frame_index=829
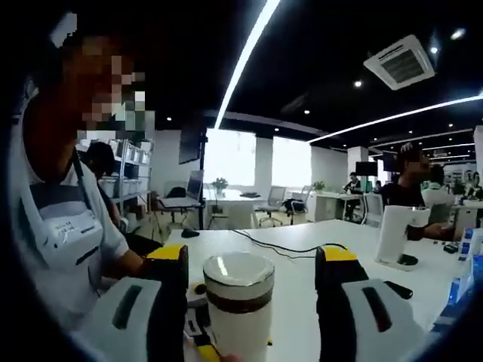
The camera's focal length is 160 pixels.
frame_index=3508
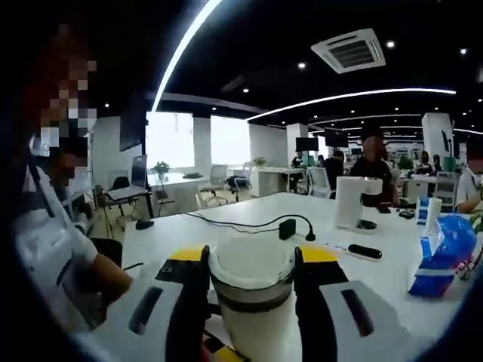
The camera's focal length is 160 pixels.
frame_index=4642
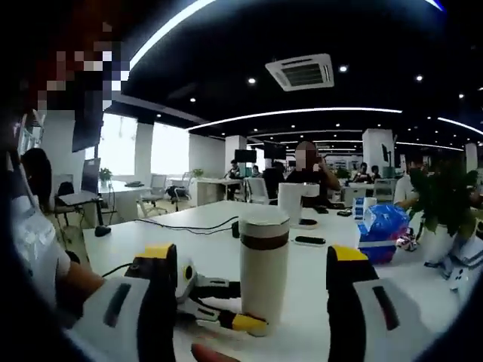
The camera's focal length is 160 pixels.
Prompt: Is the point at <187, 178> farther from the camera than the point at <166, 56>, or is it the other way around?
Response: The point at <187, 178>, I'd say.

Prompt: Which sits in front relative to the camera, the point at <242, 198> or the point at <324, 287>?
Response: The point at <324, 287>, by the look of it.

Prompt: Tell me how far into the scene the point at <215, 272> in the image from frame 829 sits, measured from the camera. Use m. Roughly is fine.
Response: It's 0.1m away.

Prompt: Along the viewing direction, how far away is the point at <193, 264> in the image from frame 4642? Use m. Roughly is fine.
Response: The camera is 0.2m from the point at <193, 264> in the image from frame 4642.

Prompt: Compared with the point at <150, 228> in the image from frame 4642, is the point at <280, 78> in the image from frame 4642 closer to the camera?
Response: no

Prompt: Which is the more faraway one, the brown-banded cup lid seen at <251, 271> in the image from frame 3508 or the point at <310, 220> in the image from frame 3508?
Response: The point at <310, 220> in the image from frame 3508 lies farther out.

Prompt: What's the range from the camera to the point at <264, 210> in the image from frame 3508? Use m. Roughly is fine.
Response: That's 0.9m.

